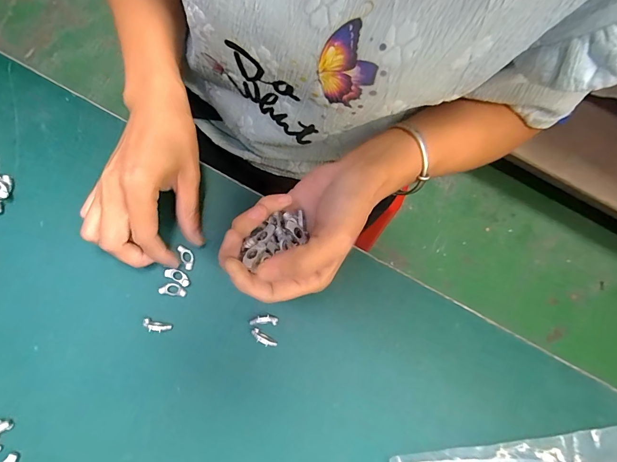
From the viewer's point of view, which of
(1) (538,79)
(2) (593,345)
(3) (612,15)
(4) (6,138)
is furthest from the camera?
(2) (593,345)

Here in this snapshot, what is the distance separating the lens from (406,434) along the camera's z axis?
0.270 metres

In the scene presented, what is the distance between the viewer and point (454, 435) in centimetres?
27.5

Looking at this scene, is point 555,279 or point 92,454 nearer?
point 92,454

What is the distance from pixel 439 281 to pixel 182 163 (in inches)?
37.58

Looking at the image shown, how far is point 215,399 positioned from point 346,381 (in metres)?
0.101

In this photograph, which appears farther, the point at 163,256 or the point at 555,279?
the point at 555,279

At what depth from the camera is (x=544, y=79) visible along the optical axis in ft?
0.784

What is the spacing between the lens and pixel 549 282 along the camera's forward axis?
3.567 ft

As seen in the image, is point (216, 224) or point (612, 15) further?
point (216, 224)

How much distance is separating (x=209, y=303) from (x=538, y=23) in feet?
0.911

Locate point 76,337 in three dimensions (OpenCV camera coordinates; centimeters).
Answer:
(-17.9, 8.1, 26.2)

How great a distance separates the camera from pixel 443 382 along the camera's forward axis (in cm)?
28.1

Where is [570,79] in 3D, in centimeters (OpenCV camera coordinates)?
(15.6, -9.1, 22.3)

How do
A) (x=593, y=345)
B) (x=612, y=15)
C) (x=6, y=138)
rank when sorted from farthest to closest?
(x=593, y=345)
(x=6, y=138)
(x=612, y=15)

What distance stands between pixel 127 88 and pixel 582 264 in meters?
1.311

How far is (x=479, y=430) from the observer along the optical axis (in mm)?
278

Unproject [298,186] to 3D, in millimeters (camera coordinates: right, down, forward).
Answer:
(-8, -33, 262)

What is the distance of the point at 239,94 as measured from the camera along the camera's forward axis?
0.313 meters

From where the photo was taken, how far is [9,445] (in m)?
0.241

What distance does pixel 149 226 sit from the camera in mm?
238

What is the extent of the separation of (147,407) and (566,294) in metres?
1.208

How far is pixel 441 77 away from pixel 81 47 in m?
1.283
